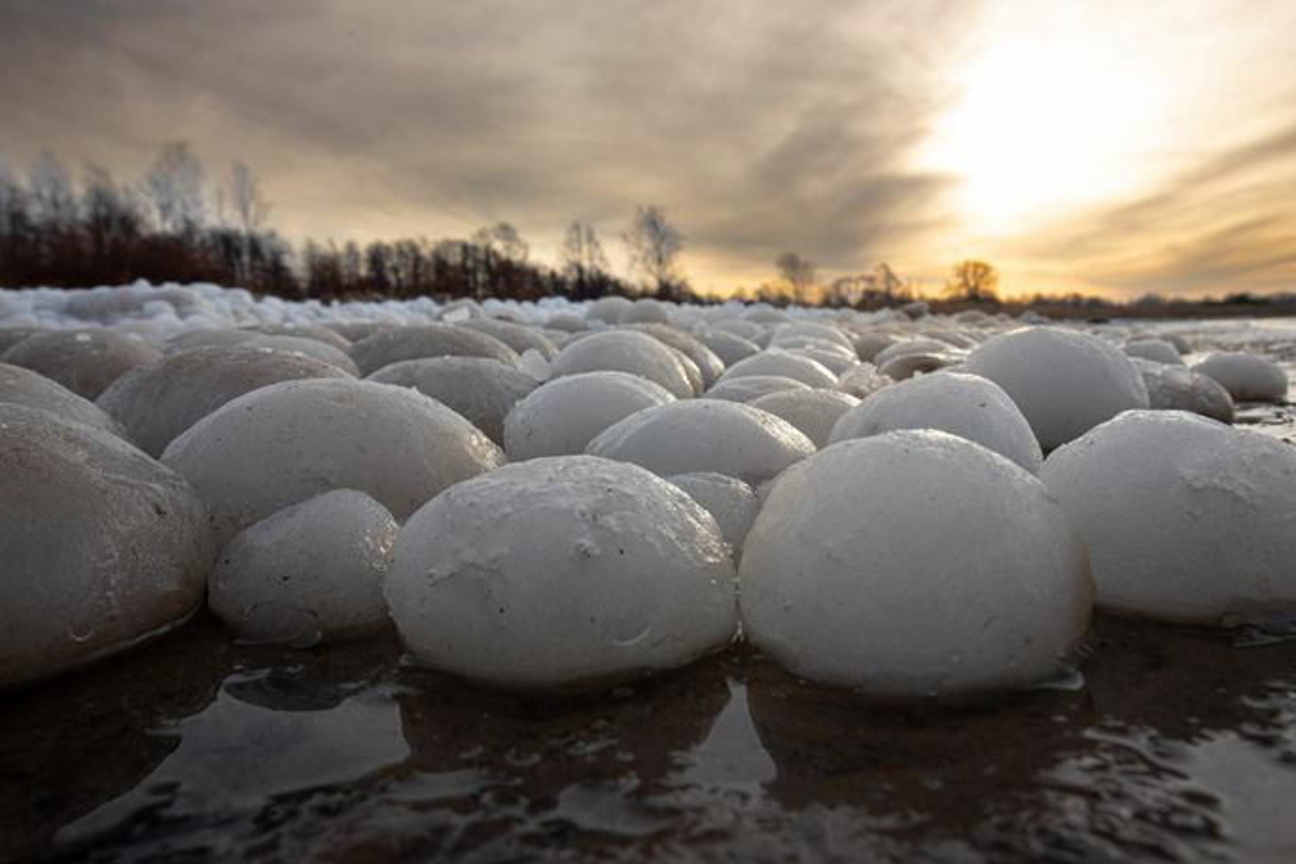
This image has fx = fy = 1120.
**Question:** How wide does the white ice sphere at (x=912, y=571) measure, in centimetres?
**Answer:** Approximately 24.0 centimetres.

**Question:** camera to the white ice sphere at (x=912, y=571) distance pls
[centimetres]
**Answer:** Approximately 75.3 centimetres.

